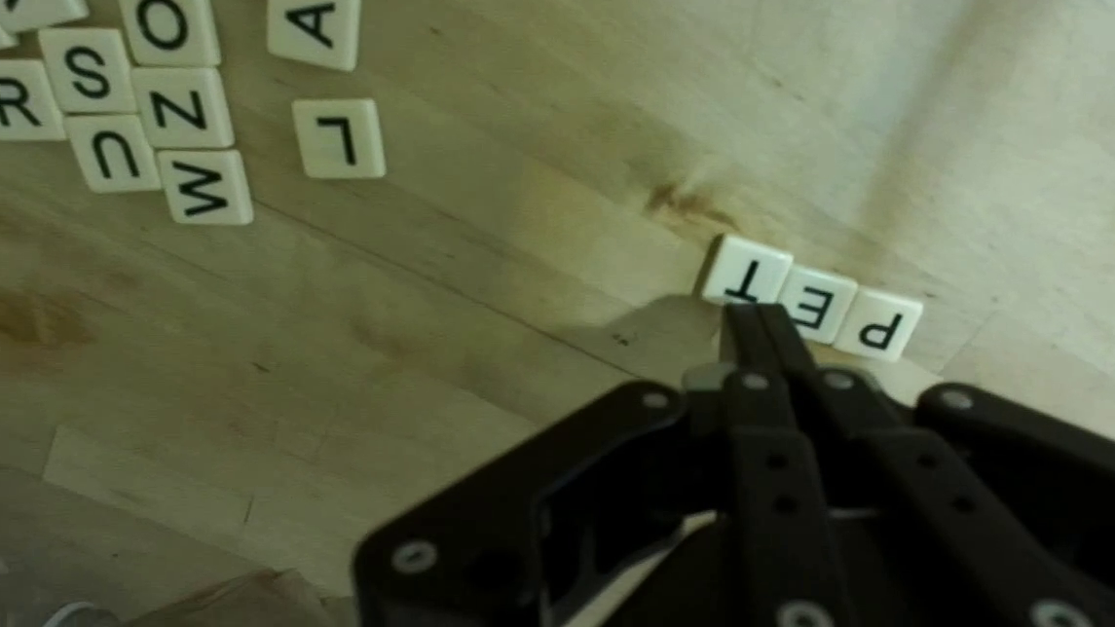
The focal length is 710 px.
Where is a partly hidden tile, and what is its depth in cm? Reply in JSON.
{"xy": [112, 148], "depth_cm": 16.9}
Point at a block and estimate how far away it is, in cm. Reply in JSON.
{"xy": [311, 2], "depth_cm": 15.6}
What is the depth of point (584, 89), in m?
0.166
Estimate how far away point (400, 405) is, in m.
0.203
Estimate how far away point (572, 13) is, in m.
0.159
